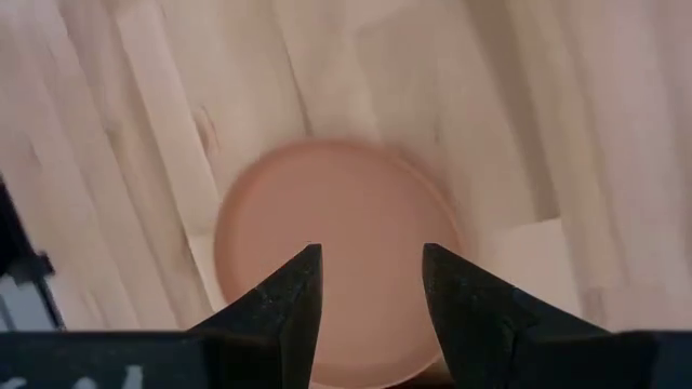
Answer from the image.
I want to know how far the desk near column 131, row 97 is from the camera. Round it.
0.30 m

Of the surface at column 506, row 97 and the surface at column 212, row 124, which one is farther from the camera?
the surface at column 212, row 124

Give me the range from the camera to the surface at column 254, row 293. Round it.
0.07 m

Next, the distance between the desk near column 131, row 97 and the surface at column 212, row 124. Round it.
0.08 m

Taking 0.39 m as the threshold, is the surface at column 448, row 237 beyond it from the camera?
no

